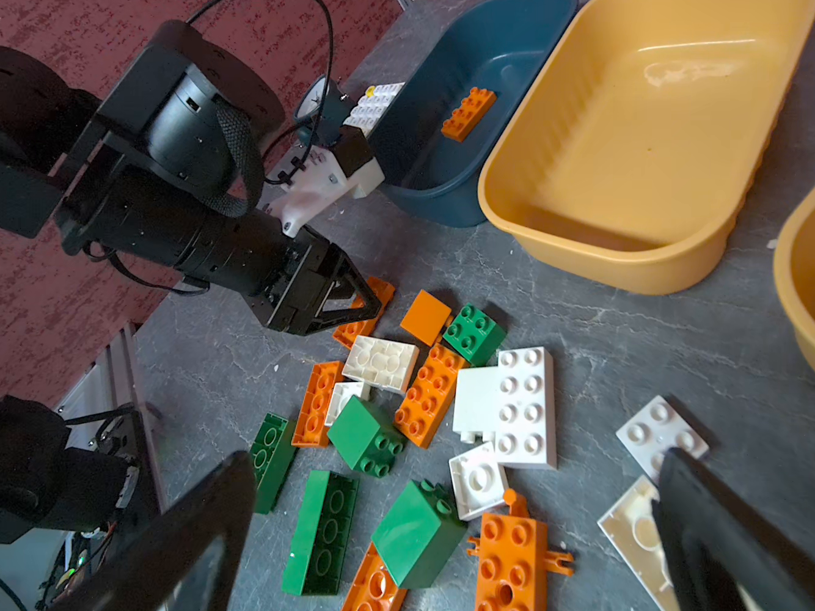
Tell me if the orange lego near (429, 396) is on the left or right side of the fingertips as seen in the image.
left

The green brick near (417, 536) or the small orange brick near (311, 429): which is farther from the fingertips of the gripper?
small orange brick

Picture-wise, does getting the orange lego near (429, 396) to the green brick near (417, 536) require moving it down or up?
down

